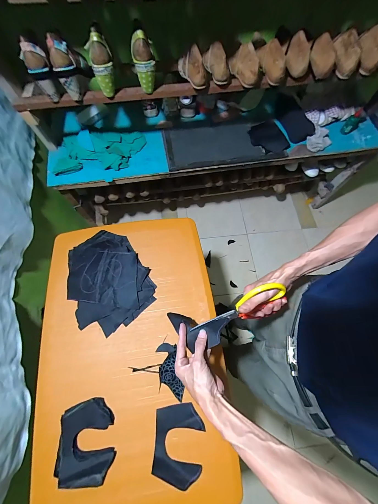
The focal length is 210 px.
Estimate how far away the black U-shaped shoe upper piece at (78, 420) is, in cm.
50.1
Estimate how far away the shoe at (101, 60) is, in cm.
64.3
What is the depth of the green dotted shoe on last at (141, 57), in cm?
65.4
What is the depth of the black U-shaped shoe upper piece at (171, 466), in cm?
50.1
